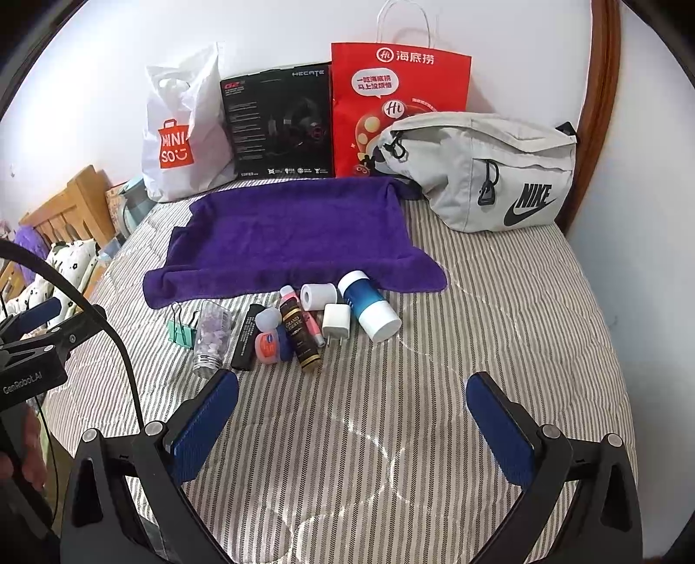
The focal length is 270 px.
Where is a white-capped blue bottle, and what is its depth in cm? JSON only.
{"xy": [377, 318], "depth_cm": 25.6}
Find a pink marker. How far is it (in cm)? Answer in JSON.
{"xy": [288, 292], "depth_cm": 30.2}
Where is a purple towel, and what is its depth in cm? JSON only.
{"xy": [249, 239], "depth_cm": 37.3}
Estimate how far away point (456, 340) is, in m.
0.272
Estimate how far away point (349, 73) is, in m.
0.313
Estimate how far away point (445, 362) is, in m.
0.258
